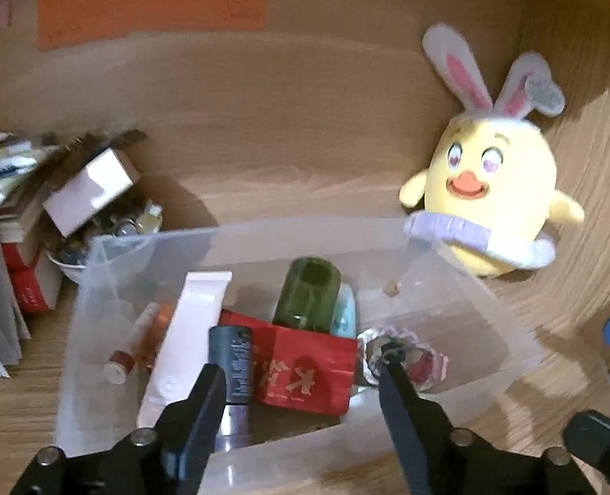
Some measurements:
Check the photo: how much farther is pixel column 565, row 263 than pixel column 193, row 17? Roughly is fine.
Depth-wise, pixel column 565, row 263 exceeds pixel column 193, row 17 by 8 centimetres.
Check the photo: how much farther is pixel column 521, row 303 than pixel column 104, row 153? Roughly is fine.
Depth-wise, pixel column 521, row 303 exceeds pixel column 104, row 153 by 11 centimetres.
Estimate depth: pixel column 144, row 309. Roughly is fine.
Along the camera's viewing axis, pixel column 144, row 309 is 24 centimetres out.
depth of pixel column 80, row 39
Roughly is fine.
The range from the camera to pixel column 80, row 39 is 20 centimetres.
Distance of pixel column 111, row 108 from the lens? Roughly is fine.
Looking through the camera, pixel column 111, row 108 is about 25 centimetres away.
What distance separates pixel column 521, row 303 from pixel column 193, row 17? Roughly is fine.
Going straight from pixel column 521, row 303 to pixel column 193, row 17 covers 44 centimetres.
